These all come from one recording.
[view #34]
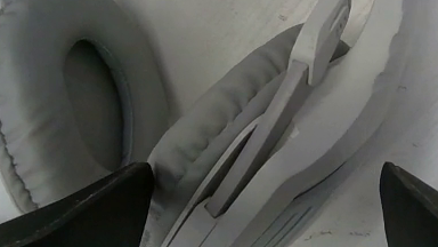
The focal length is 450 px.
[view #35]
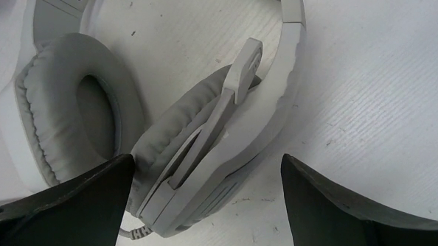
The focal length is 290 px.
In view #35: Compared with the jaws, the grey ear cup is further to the left in the image.
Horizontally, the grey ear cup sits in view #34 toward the left.
